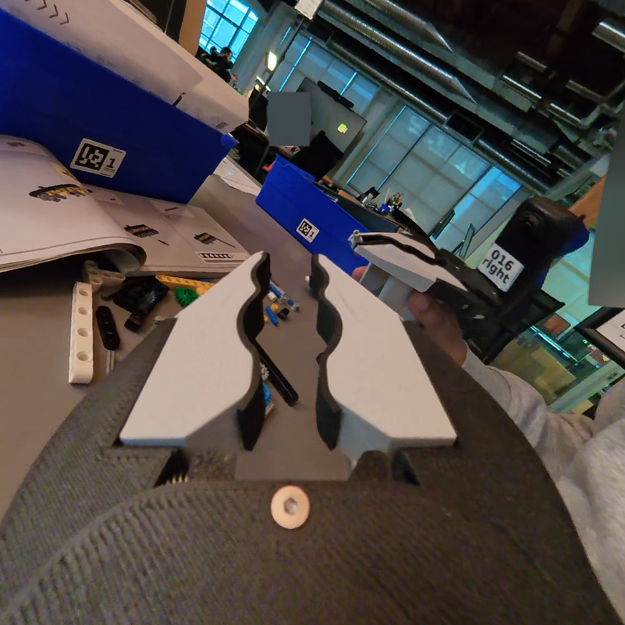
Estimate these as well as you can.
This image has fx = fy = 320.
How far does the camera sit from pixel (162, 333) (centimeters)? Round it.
Around 9 cm.
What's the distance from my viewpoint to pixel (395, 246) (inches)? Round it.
Approximately 10 in.
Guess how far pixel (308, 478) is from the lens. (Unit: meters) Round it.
Estimated at 0.20 m.
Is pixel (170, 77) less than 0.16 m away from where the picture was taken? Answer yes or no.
no
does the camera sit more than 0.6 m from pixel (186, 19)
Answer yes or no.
no
